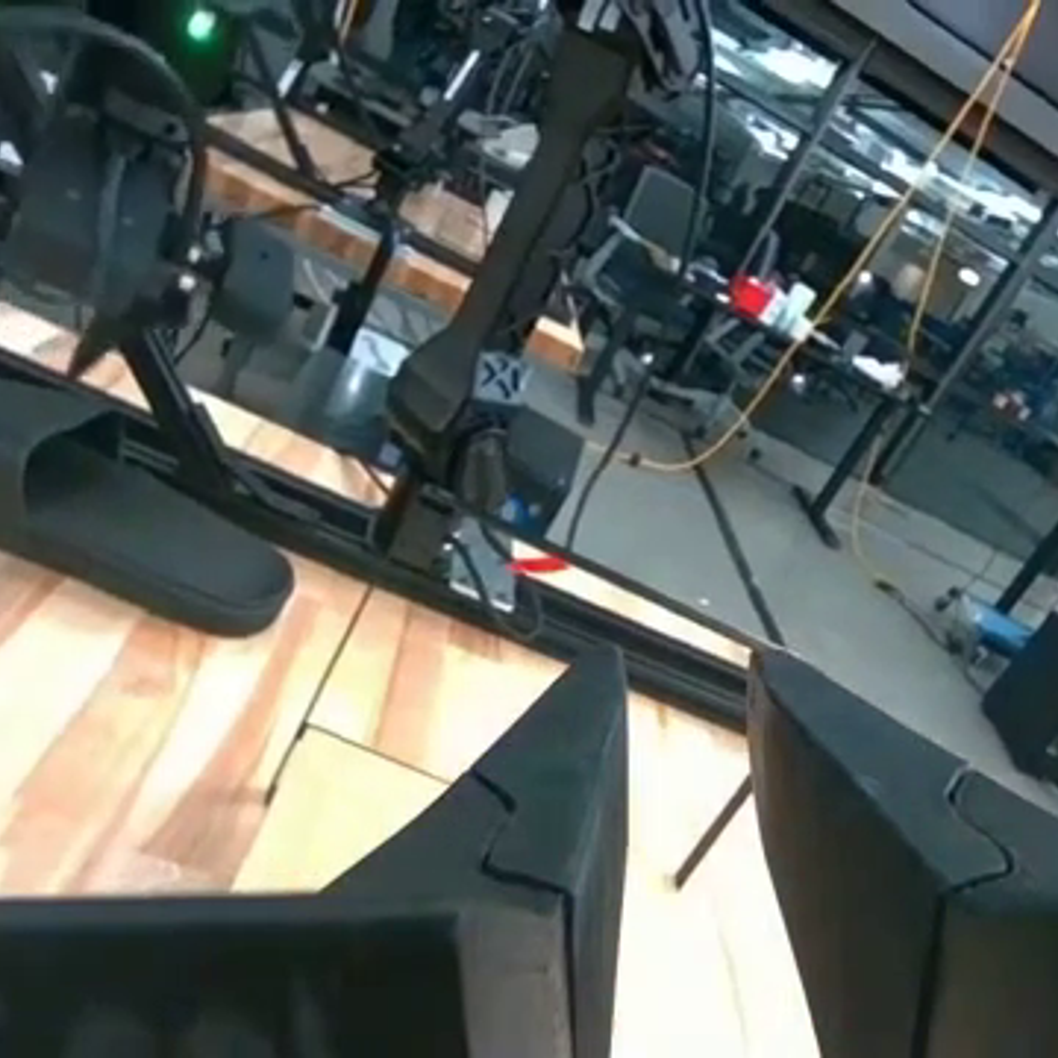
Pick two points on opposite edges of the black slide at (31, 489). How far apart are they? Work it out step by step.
Real size ≈ 9.4 cm
Edges: (7, 551), (69, 396)
Size in pixels = √((69 − 7)² + (551 − 396)²) = 167 px
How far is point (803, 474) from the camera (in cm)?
514.1
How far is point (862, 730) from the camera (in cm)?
8.3
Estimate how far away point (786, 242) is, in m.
4.693
